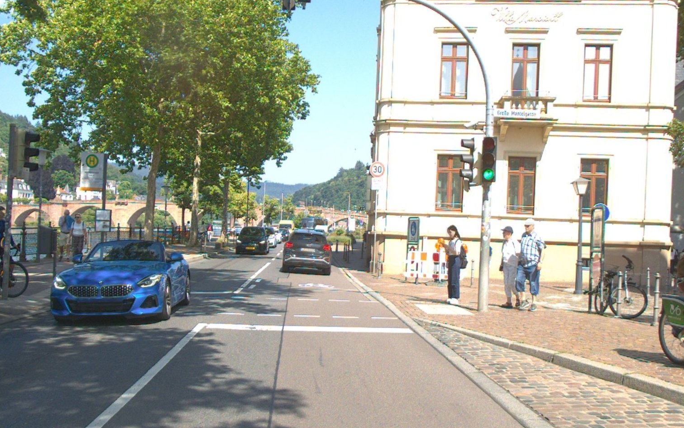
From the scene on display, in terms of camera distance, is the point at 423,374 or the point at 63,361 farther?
the point at 63,361

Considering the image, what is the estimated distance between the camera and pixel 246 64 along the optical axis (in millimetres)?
30894

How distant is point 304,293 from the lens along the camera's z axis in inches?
709

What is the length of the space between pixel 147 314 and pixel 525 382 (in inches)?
259

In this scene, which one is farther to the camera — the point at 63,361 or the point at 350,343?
the point at 350,343

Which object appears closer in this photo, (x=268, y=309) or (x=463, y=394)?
(x=463, y=394)

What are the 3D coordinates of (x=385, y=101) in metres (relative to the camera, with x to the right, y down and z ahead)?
(1.69, -4.18, 28.74)

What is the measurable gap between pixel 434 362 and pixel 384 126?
20695mm

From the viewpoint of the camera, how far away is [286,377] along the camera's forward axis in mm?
7582

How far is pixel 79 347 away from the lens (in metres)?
9.34

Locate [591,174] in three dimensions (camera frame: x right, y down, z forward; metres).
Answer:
(9.49, -1.45, 28.11)

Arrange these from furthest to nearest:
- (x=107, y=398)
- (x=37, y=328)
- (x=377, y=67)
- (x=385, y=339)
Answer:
1. (x=377, y=67)
2. (x=37, y=328)
3. (x=385, y=339)
4. (x=107, y=398)

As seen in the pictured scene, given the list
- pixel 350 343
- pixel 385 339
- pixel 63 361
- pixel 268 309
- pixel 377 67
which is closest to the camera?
pixel 63 361

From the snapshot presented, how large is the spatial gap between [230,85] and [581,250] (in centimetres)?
1552

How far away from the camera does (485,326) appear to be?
11494 mm

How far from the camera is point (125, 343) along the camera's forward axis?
31.7ft

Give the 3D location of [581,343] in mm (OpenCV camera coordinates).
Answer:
(3029, 1562, 9311)

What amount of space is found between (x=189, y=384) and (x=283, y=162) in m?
54.5

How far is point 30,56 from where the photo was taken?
31895 mm

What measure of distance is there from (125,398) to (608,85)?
83.8ft

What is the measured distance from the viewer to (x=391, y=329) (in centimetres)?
1159

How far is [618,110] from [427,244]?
8.63m

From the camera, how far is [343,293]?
60.1ft
